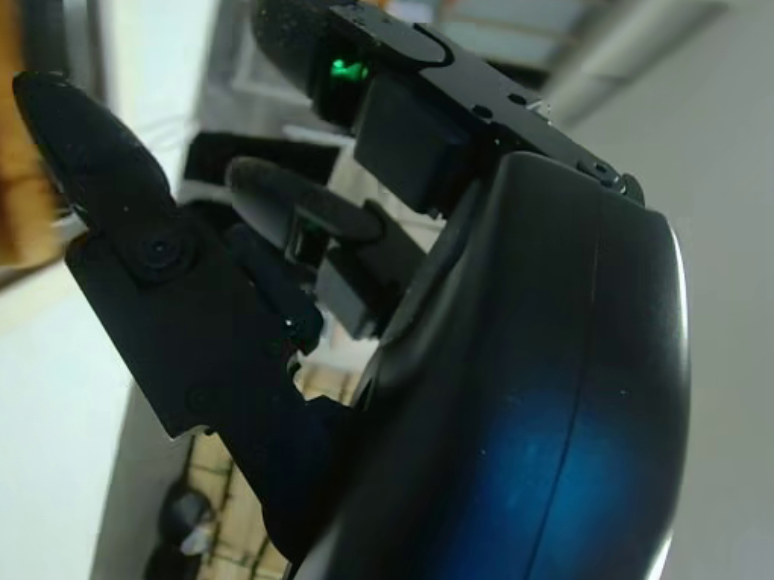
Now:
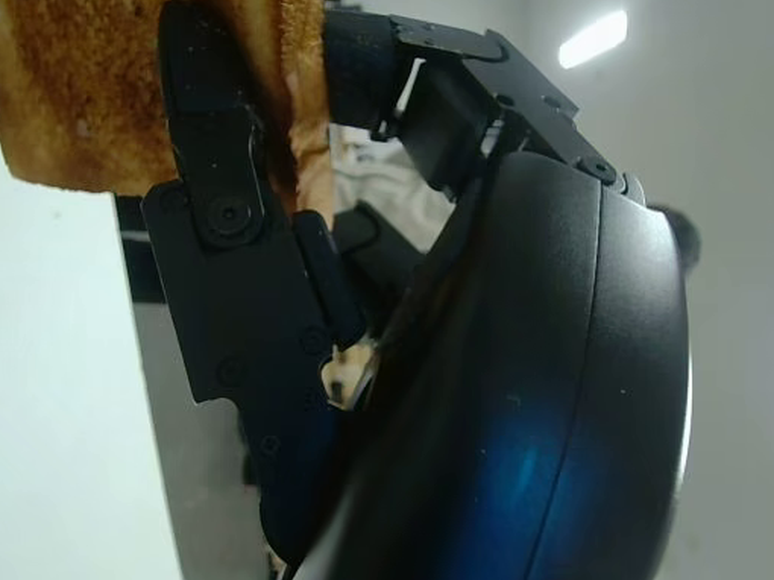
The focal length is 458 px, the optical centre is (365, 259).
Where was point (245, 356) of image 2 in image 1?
on the gripper
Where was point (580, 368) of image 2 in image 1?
on the gripper
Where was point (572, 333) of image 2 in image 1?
on the gripper
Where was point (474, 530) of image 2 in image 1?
on the gripper
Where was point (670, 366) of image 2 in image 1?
on the gripper
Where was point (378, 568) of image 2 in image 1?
on the gripper
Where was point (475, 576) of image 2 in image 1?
on the gripper
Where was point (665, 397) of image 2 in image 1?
on the gripper
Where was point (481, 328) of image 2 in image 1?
on the gripper
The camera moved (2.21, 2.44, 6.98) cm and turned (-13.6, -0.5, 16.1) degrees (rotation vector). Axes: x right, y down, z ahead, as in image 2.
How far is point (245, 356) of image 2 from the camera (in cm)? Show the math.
In image 1: it moves with the camera, so can't triangulate
Depth: about 7.1 cm
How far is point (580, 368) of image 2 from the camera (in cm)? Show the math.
In image 1: it moves with the camera, so can't triangulate
Depth: about 5.9 cm
